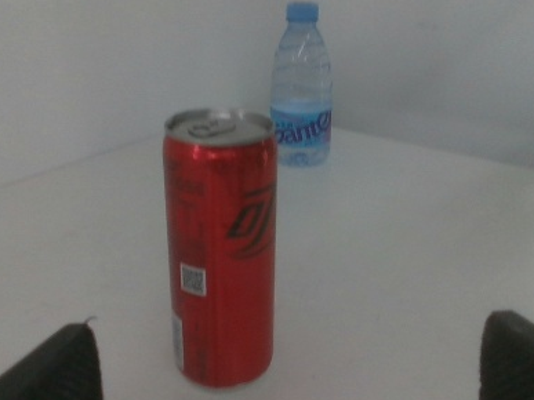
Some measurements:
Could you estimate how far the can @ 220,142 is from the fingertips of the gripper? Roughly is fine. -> 7 in
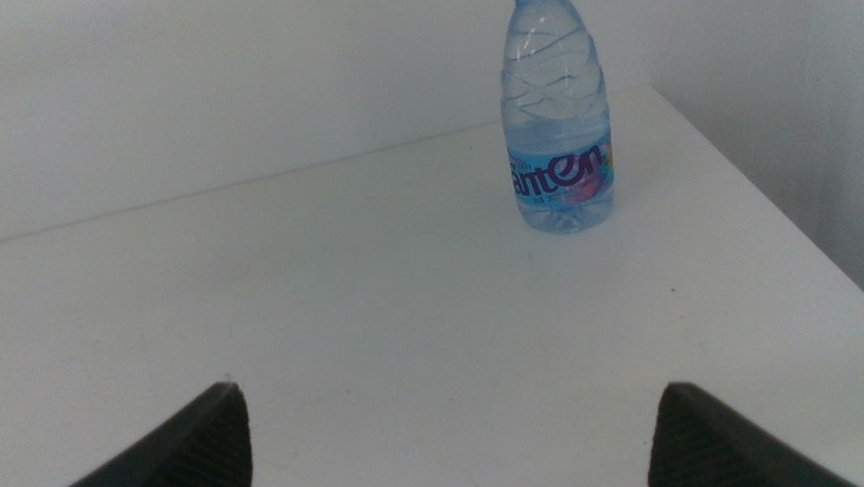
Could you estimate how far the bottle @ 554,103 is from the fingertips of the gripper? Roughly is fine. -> 12 in
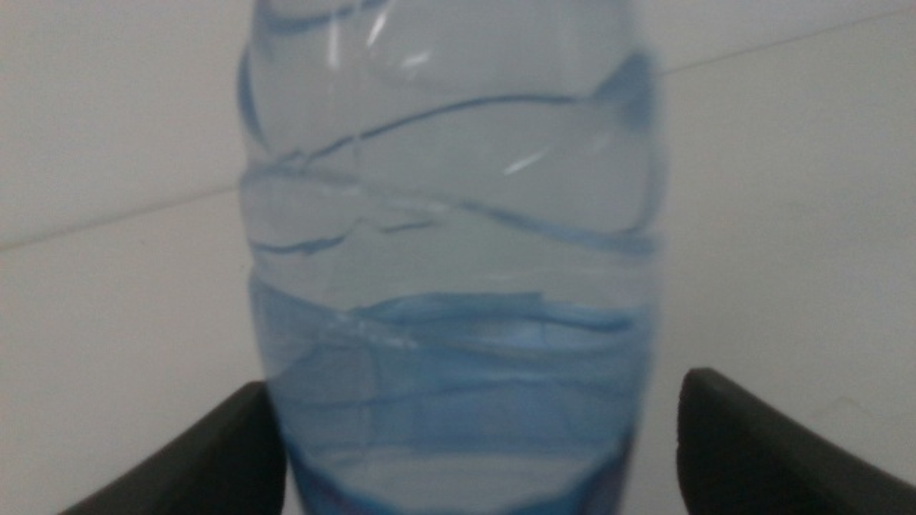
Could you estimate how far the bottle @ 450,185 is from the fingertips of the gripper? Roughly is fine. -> 7 in
